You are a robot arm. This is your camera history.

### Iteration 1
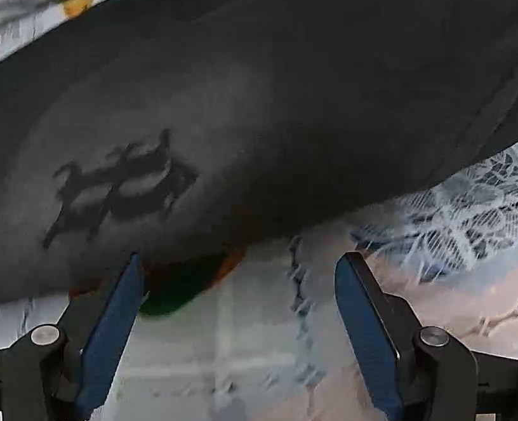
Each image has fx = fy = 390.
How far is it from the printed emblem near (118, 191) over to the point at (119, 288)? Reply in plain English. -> Roughly 6.2 cm in a straight line.
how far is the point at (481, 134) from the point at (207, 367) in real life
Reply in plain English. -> It's about 12.2 cm.
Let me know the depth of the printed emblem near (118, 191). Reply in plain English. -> 14.7 cm, roughly.

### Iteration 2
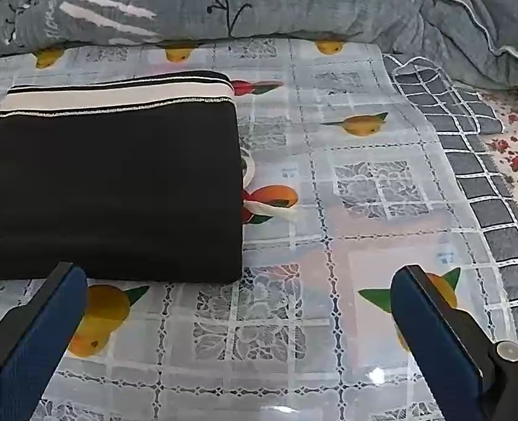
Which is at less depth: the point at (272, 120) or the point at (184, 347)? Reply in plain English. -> The point at (184, 347) is closer to the camera.
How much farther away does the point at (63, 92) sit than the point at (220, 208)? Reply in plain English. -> Estimated 10.8 cm.
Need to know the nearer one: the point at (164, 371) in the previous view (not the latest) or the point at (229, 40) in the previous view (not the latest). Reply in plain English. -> The closer one is the point at (164, 371) in the previous view (not the latest).
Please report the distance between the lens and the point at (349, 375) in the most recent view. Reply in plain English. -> That's 25.2 cm.
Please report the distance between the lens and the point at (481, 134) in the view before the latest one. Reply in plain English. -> 11.9 cm from the camera.
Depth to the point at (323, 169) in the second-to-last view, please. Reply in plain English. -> Looks like 12.7 cm.
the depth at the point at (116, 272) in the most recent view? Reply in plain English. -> About 28.5 cm from the camera.
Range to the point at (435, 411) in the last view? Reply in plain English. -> Around 23.3 cm.
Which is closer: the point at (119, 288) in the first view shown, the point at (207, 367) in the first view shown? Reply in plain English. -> It looks like the point at (119, 288) in the first view shown is nearer.
